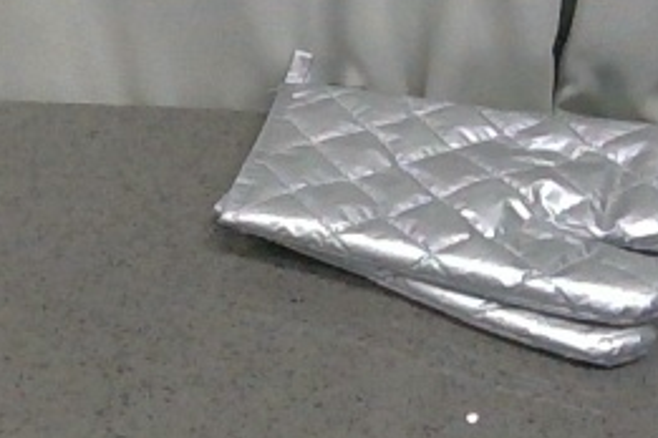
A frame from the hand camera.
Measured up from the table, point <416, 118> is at 4.2cm.
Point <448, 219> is 3.8cm above the table.
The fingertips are 25.9cm off the table.
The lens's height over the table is 33.1cm.
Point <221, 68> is 3.1cm above the table.
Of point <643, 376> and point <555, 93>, point <643, 376> is lower.
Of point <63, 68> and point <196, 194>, point <196, 194> is lower.
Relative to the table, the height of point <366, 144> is 4.1cm.
